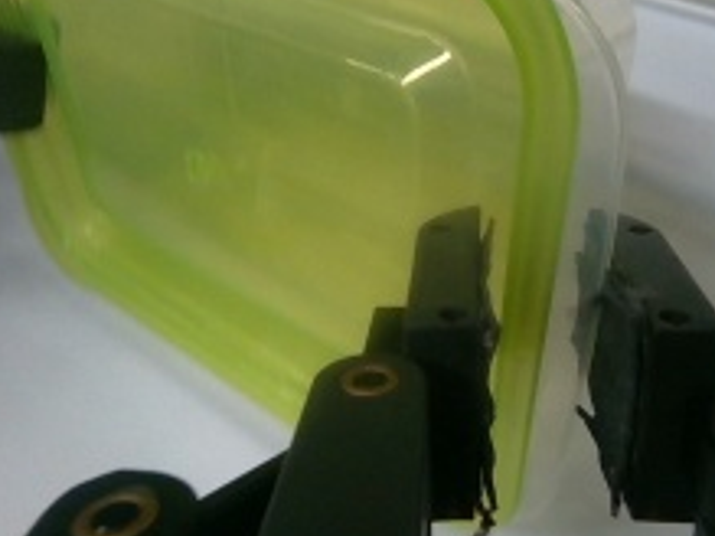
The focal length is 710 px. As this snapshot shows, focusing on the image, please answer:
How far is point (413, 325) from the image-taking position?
0.250ft

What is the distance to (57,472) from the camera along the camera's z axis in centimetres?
20.2

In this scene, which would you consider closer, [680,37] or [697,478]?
[697,478]

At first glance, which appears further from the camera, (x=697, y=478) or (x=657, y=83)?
(x=657, y=83)

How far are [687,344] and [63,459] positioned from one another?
0.178 m

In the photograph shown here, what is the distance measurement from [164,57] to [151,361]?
87mm

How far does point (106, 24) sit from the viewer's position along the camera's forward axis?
0.527 ft

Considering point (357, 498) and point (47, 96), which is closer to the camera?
point (357, 498)

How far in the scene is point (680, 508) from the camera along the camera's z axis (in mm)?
76

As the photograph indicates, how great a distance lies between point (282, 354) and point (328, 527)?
0.120 metres

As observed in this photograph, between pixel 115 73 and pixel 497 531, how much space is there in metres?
0.133

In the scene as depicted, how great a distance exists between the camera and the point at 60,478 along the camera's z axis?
0.201 meters

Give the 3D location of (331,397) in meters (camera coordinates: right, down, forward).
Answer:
(-0.002, 0.012, 0.071)

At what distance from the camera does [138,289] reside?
0.200 m

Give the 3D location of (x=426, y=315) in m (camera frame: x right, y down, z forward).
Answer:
(0.008, 0.005, 0.078)

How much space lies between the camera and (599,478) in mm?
146

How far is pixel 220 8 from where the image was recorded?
5.43 inches
